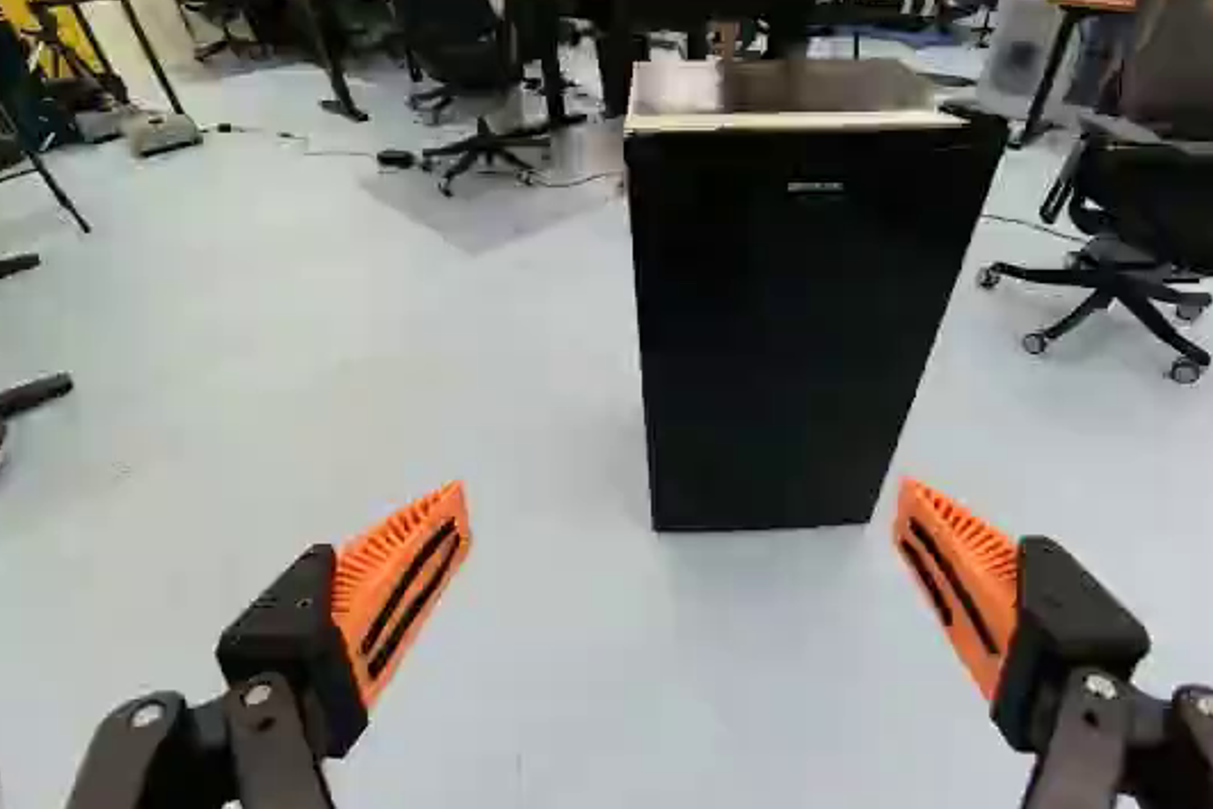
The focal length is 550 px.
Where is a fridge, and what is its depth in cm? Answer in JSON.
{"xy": [812, 307], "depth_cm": 78.3}
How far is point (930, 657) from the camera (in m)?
0.929
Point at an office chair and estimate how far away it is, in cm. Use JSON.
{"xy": [1207, 55], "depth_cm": 126.9}
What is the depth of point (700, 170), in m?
0.656
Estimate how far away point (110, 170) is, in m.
2.769
